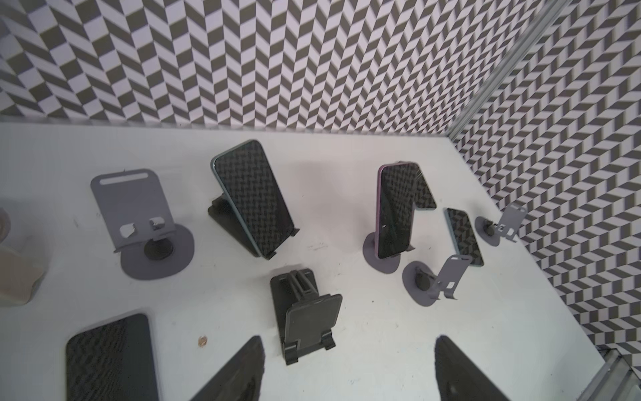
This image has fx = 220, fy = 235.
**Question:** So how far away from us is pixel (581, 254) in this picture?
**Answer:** The camera is 58.8 centimeters from pixel (581, 254).

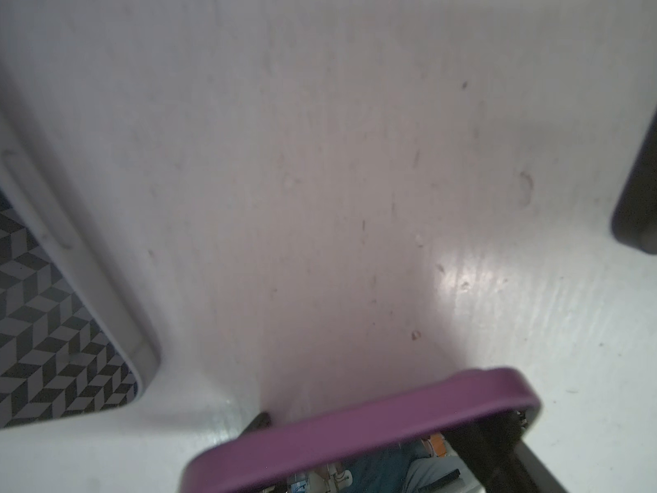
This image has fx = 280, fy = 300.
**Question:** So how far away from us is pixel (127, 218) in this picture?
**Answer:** The camera is 7.0 centimeters from pixel (127, 218).

